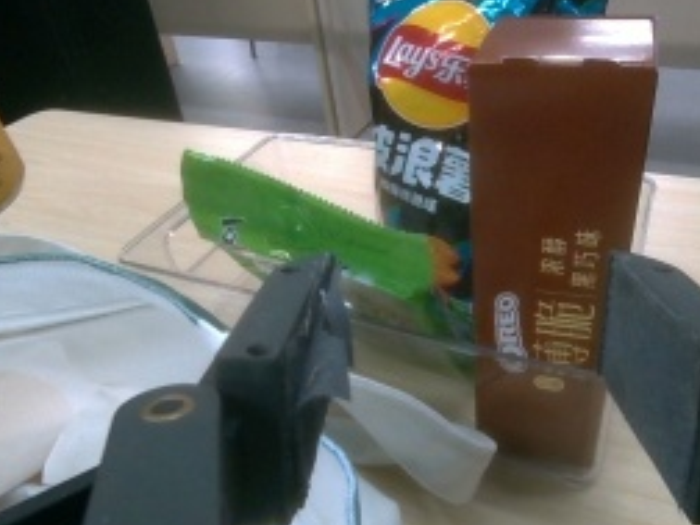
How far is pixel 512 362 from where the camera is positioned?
229 mm

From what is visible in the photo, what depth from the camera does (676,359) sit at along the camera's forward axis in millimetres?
73

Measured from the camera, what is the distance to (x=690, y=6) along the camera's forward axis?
50.47 inches

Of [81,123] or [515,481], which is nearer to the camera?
[515,481]

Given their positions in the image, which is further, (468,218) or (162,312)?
(468,218)

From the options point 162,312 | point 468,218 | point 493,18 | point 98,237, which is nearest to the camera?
point 162,312

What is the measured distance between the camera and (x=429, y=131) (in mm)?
271

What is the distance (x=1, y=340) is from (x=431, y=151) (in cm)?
18.9

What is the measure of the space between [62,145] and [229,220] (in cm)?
48.4

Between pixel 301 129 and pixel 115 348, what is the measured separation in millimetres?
1921

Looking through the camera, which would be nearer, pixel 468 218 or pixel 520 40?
pixel 520 40

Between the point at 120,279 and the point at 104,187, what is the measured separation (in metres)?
0.42

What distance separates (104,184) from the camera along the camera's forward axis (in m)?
0.57

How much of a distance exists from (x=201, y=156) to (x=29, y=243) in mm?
130

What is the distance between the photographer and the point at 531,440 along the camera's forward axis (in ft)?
0.85

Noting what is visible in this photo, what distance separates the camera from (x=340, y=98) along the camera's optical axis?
73.91 inches

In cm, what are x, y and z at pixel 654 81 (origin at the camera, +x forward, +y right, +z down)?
(15.3, 8.2, -4.9)

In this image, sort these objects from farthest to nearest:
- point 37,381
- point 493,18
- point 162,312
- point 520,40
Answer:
point 37,381 > point 493,18 > point 162,312 > point 520,40

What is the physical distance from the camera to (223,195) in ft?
0.81

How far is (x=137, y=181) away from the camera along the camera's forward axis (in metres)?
0.57

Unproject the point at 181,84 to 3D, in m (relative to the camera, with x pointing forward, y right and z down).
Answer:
(2.572, -0.683, -0.734)

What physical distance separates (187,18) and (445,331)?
6.370 ft

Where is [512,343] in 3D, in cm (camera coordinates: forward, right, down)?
(22.7, 6.3, 3.1)
